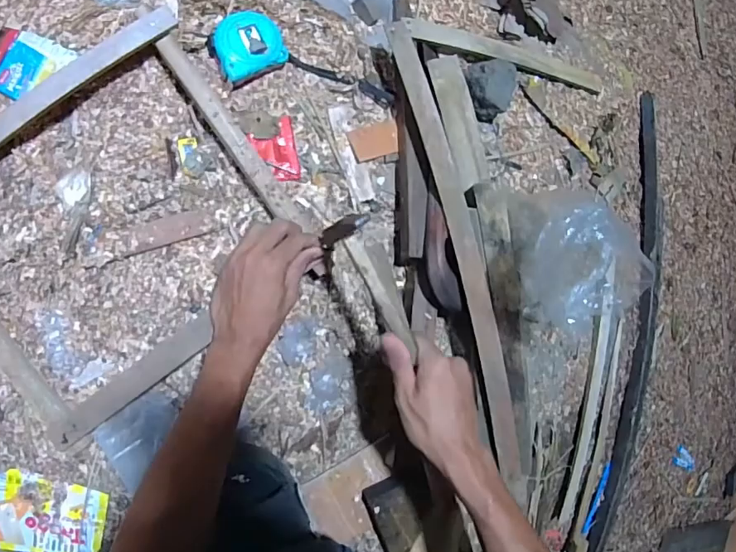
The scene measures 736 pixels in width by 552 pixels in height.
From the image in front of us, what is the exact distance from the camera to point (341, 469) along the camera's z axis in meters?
0.562

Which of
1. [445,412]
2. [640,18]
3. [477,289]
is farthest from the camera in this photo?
[640,18]

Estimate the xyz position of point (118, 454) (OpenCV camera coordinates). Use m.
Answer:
(-0.253, 0.189, 0.463)

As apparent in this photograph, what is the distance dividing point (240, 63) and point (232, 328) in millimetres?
279

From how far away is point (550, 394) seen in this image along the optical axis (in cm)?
67.1

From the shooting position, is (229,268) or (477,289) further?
(477,289)

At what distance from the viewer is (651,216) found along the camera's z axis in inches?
29.52

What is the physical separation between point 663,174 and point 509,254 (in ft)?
1.591

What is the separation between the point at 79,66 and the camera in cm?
41.1

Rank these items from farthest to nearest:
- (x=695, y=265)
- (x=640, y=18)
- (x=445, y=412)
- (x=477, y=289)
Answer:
(x=695, y=265) → (x=640, y=18) → (x=477, y=289) → (x=445, y=412)

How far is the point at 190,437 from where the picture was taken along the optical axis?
1.142 feet

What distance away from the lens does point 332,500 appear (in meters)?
0.559

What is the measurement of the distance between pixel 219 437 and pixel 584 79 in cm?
69.7

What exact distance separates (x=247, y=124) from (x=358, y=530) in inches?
19.29

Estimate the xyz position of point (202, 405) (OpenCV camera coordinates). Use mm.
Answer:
(-127, 102, 376)

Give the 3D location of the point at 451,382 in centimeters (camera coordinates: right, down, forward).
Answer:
(7.3, 9.0, 42.7)

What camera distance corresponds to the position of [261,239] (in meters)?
0.455

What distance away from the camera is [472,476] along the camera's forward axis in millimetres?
400

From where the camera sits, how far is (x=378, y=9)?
0.585 m

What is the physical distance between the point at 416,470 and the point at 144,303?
1.147 ft

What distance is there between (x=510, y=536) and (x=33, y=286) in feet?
1.661

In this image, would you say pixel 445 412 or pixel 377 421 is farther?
pixel 377 421
